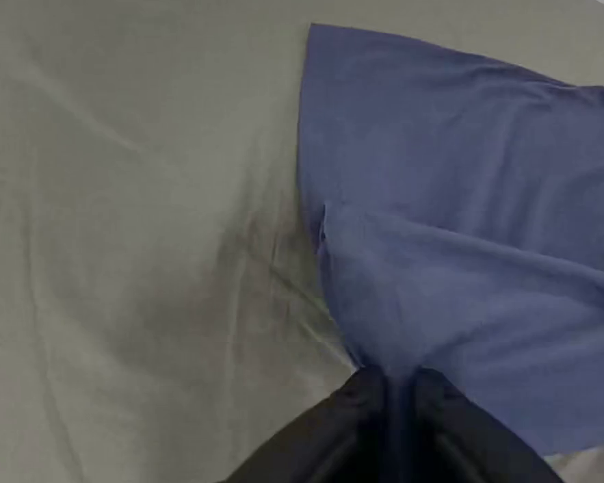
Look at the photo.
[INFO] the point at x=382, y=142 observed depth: 26.4 cm
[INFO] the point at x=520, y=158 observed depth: 25.0 cm
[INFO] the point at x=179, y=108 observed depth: 28.0 cm
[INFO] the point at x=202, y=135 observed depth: 26.9 cm
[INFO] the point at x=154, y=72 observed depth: 29.7 cm
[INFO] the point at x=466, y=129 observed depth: 26.7 cm
